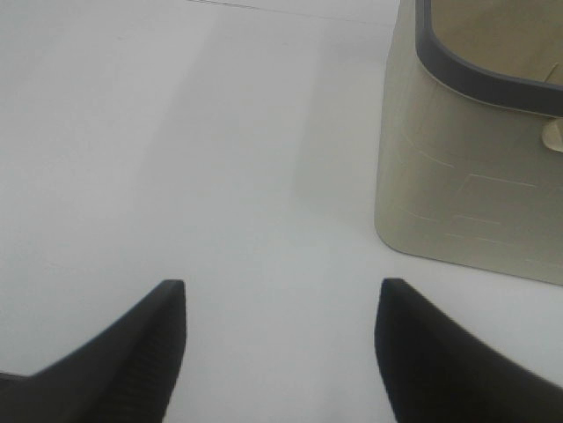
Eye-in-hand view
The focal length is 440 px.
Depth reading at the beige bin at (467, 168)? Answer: 29.8 centimeters
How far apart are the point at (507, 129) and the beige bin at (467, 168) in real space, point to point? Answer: 4.1 centimeters
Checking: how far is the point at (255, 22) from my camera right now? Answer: 63.1 centimeters
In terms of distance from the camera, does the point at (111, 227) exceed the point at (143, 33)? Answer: no
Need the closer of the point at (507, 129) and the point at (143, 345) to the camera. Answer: the point at (143, 345)
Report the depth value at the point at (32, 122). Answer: 48.3 centimeters
